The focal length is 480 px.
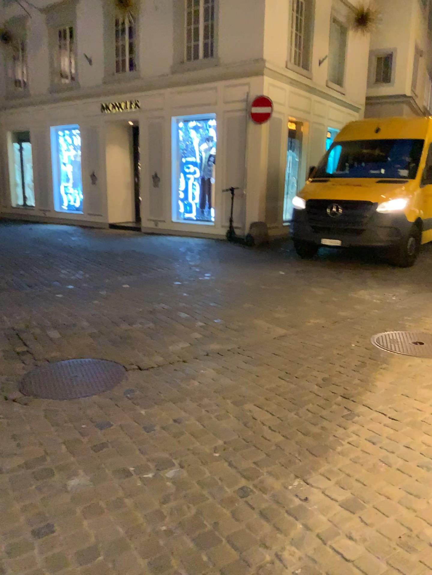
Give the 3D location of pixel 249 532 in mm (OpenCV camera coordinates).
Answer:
(133, 964, 1826)

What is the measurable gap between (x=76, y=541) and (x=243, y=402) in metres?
1.38

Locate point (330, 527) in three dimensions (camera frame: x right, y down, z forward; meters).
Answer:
(0.45, 0.96, 1.85)

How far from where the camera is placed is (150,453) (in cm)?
238

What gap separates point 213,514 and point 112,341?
236cm

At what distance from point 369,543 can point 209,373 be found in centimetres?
180

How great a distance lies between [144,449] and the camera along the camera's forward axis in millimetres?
2428

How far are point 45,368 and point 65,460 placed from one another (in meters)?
1.34

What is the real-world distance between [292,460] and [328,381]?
102 cm

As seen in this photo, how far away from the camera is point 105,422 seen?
272cm

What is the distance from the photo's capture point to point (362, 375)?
3350mm

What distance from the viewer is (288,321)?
15.4ft

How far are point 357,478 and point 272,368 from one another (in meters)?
1.38

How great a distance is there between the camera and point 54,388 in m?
3.20

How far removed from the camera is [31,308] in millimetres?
4938

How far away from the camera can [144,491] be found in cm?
208

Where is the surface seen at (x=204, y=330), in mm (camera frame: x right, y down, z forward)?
(-95, 453, 4395)

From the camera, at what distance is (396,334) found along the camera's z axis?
427 centimetres
